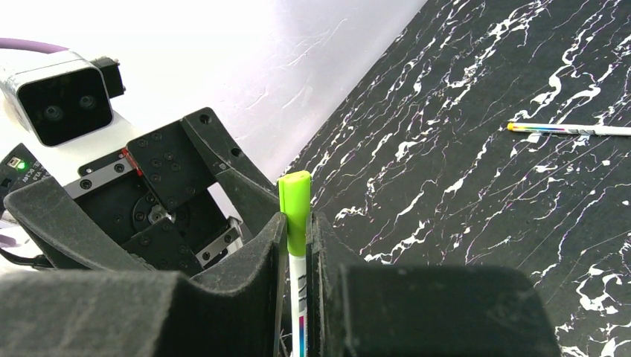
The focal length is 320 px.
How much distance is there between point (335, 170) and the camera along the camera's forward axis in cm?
62.7

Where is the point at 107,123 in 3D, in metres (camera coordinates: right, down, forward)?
(-0.133, -0.037, 0.205)

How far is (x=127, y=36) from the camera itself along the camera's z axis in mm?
564

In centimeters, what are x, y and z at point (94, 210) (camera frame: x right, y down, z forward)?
(-13.1, 1.7, 18.9)

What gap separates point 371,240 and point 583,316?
25.5 cm

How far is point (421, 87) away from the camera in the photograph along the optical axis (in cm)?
58.4

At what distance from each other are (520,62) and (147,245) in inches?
20.87

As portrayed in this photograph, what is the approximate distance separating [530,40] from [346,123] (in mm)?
342

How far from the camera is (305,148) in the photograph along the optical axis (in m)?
0.748

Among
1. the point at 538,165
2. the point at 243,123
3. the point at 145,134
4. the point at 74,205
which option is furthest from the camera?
the point at 243,123

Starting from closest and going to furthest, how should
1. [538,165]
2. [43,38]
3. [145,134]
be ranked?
[145,134], [538,165], [43,38]

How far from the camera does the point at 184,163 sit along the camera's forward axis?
0.702 feet

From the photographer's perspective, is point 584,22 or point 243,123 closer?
point 584,22

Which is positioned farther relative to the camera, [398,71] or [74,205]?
[398,71]

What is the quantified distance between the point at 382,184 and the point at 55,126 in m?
0.431

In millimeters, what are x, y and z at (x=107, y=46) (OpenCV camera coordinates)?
(-364, -237, 558)

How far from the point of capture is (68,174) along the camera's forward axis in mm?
187

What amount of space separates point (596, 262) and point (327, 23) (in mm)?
617

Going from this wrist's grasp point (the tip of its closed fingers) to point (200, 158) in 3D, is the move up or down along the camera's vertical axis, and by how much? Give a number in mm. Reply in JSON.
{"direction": "up", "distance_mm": 33}

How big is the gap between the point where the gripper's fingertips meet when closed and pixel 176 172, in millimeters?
105

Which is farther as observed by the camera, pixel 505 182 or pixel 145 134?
pixel 505 182

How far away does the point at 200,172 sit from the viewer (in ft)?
0.719

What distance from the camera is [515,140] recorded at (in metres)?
0.410

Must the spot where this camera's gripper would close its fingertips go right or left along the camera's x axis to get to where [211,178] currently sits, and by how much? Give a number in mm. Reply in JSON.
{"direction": "left", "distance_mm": 64}

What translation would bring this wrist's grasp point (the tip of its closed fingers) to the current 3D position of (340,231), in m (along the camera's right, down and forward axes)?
(0.049, 0.066, 0.386)

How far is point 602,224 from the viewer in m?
0.306

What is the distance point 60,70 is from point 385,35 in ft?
2.288
